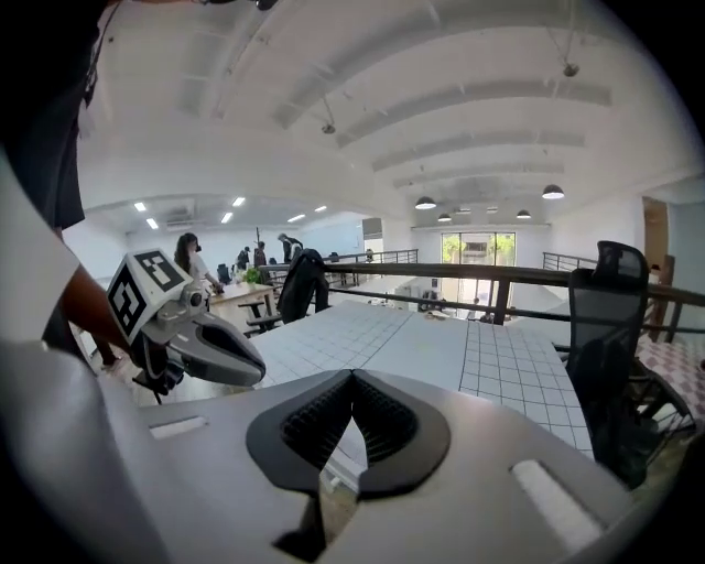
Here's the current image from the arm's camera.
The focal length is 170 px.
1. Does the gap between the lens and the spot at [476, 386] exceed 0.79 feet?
yes
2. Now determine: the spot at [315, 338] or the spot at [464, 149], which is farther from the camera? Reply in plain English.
The spot at [464, 149] is the farther one.
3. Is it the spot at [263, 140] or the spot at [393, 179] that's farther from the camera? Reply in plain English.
The spot at [393, 179], I'd say.
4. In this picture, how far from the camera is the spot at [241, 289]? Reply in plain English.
Around 6.4 feet.
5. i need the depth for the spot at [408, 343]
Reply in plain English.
Depth: 2.0 feet.
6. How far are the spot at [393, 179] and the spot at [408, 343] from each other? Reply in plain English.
About 16.6 feet apart.
